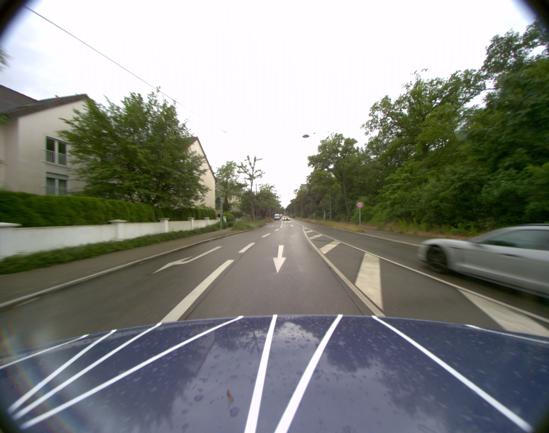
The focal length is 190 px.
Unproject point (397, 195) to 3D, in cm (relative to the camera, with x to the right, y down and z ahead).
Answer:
(1271, -237, 2006)

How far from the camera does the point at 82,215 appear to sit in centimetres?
821

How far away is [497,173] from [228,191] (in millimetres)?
38480

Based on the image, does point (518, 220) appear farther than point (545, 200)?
Yes

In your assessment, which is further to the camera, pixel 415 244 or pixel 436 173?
pixel 436 173

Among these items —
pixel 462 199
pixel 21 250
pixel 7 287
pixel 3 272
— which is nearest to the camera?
pixel 7 287

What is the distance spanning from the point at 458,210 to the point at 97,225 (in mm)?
22347

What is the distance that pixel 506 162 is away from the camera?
10.9m

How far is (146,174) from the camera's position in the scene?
1496cm

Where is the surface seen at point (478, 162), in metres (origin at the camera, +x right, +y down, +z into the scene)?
(13.54, -3.74, 12.87)

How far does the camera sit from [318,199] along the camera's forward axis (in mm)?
66092

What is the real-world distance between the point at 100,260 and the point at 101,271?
2.11 meters

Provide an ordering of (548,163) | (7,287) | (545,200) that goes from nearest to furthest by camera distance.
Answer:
(7,287), (545,200), (548,163)

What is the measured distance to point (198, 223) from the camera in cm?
1883

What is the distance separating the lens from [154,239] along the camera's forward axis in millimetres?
11284

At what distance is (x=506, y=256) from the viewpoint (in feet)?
12.3

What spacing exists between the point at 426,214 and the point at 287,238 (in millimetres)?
13379

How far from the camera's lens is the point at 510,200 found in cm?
1029

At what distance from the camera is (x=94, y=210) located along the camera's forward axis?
8712mm

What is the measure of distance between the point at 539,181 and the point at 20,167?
98.4 feet

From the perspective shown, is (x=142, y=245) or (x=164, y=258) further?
(x=142, y=245)

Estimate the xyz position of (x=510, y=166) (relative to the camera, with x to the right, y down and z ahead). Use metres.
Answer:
(12.84, -2.86, 10.55)

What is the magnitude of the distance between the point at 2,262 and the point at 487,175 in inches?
870
